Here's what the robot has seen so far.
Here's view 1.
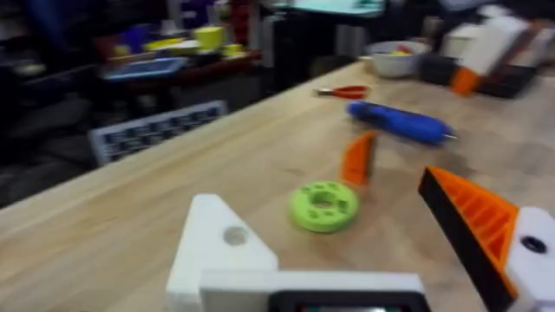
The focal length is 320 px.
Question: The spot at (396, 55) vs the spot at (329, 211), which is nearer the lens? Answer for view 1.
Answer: The spot at (329, 211), by the look of it.

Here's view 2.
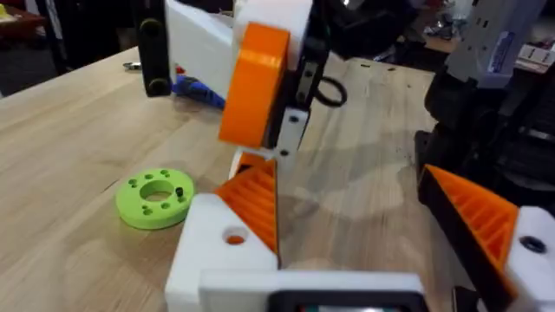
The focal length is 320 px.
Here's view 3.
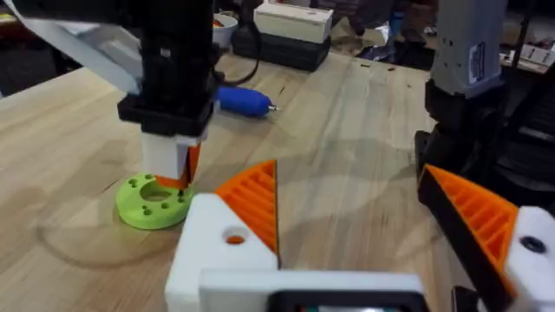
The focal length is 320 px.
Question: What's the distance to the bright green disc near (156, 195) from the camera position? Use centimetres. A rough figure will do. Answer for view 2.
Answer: Estimated at 39 centimeters.

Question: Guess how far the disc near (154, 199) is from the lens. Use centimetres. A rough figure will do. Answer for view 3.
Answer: Maybe 38 centimeters.

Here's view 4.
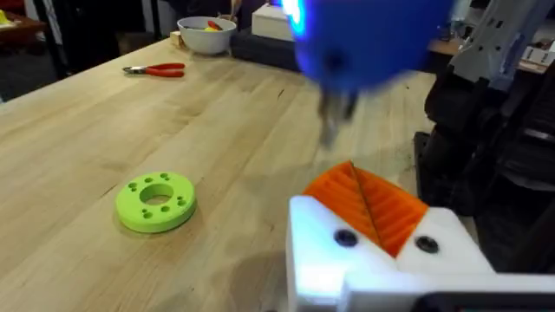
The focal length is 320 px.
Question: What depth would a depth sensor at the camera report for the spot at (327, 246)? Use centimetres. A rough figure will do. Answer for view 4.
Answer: The camera is 11 centimeters from the spot at (327, 246).

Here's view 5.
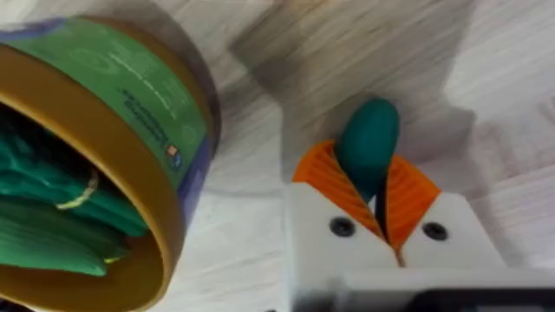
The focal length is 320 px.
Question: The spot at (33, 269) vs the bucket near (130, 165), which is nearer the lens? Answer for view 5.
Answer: The bucket near (130, 165) is nearer the lens.

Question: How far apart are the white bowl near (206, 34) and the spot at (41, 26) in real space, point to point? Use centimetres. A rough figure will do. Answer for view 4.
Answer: It comes to 102 centimeters.

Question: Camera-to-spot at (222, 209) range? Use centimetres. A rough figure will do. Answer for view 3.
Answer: Approximately 14 centimeters.

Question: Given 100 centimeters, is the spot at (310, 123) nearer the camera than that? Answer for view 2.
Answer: yes

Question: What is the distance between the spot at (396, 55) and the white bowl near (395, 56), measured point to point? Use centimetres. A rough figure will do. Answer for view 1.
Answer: Estimated: 10 centimeters.

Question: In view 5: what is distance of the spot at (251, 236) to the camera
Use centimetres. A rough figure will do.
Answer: Depth: 25 centimeters.

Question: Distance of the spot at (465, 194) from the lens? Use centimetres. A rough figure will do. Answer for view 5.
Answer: 20 centimeters or so.

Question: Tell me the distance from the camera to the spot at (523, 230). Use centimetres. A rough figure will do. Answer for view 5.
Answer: It's 21 centimeters away.

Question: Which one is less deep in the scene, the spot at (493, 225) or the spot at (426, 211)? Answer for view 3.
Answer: The spot at (493, 225) sits closer.

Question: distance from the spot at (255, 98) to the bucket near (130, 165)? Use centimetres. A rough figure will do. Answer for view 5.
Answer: Roughly 10 centimeters in a straight line.

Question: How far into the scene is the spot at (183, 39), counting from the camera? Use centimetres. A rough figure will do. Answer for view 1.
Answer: The camera is 192 centimeters from the spot at (183, 39).

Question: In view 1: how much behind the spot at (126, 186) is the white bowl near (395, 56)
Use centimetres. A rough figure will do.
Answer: Roughly 27 centimeters.

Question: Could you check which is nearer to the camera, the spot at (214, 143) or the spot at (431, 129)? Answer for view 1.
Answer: The spot at (431, 129) is closest.

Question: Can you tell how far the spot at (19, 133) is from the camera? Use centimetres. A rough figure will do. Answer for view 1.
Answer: I'd estimate 194 centimeters.

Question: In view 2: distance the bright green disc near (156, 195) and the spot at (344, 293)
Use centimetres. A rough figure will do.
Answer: Best guess: 33 centimeters.

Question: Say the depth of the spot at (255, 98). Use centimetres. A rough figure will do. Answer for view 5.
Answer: Maybe 19 centimeters.

